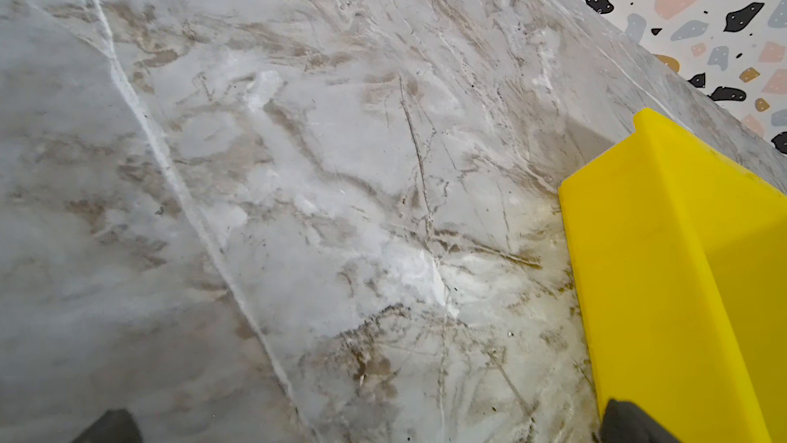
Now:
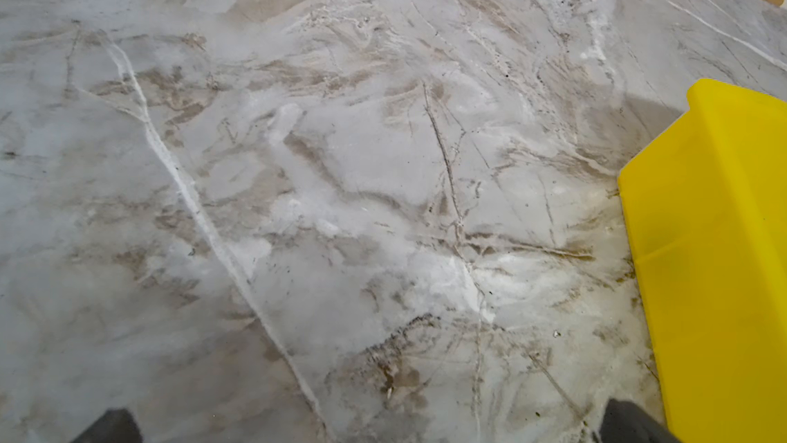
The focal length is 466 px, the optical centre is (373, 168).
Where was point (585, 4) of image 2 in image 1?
[536, 36]
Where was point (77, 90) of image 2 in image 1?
[28, 5]
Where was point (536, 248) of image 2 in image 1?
[495, 251]
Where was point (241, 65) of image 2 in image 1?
[220, 19]
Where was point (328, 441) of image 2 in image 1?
[300, 427]
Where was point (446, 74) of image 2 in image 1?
[420, 73]
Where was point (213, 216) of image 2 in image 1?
[185, 174]
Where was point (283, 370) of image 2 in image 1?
[256, 349]
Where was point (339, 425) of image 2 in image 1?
[312, 411]
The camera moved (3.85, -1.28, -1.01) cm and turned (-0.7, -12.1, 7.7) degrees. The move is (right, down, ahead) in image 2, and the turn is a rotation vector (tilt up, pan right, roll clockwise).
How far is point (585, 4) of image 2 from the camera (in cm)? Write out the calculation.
Same point in image 1: (536, 36)
Lens distortion: small, but non-square pixels can throw off triangulation
Estimated depth ≈ 40.0 cm
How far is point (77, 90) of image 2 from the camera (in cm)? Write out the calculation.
Same point in image 1: (28, 5)
Lens distortion: small, but non-square pixels can throw off triangulation
Estimated depth ≈ 22.9 cm
